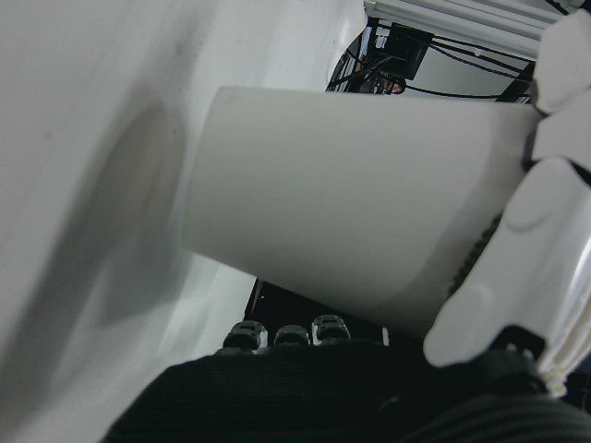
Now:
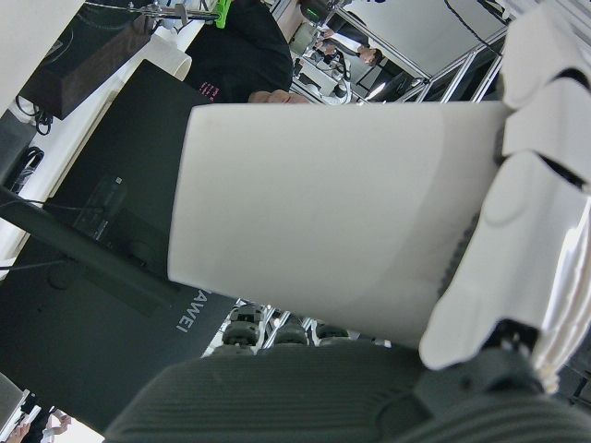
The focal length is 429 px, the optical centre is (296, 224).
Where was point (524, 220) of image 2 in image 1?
moved
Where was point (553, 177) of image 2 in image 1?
moved
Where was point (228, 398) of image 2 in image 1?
on the gripper
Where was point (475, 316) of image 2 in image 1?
moved
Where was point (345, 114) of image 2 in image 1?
moved
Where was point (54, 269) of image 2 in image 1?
out of view
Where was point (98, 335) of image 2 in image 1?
out of view
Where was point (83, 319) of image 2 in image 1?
out of view
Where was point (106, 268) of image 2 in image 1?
out of view
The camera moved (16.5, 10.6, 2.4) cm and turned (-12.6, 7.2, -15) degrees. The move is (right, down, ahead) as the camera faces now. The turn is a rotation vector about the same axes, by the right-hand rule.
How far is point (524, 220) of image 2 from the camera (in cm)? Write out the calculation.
In image 1: it moved, so can't triangulate
Depth by eye ≈ 7.6 cm
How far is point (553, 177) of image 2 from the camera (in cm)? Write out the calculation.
In image 1: it moved, so can't triangulate
Depth by eye ≈ 7.5 cm
